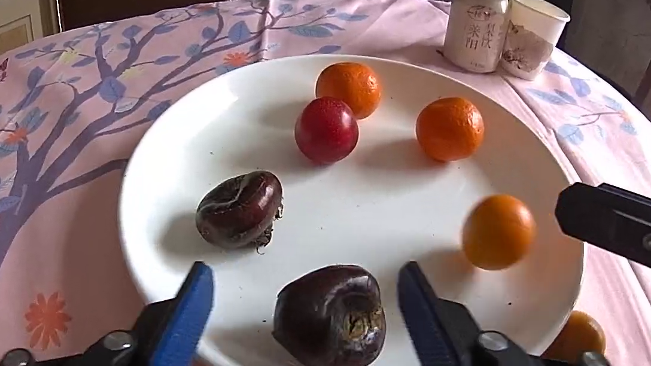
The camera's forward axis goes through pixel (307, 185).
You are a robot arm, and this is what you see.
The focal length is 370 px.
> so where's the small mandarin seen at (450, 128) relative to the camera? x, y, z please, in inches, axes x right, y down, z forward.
(3.5, -1.2, 8.2)
